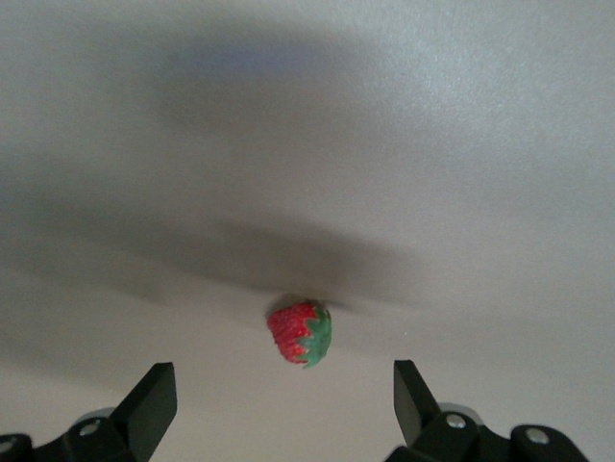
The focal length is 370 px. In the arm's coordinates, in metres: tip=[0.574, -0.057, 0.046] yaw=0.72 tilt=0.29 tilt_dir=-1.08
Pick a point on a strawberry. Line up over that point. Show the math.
Strawberry: at (300, 327)
Going straight down, the gripper lands at: (290, 333)
Error right in the image ≈ 0.005 m
Error up in the image ≈ 0.002 m
Image right, in the arm's axes = (cos(yaw), sin(yaw)) = (cos(0.72), sin(0.72)) = (0.752, 0.659)
Image up, in the arm's axes = (-sin(yaw), cos(yaw)) = (-0.659, 0.752)
Move = error right × image right + error up × image up = 0.005 × (0.752, 0.659) + 0.002 × (-0.659, 0.752) = (0.002, 0.005) m
Target = tip + move = (0.574, -0.057) + (0.002, 0.005) = (0.576, -0.052) m
Distance to move = √(0.002² + 0.005²) = 0.005 m
Lined up before the move (within 0.02 m)? 0.005 < 0.02, so yes
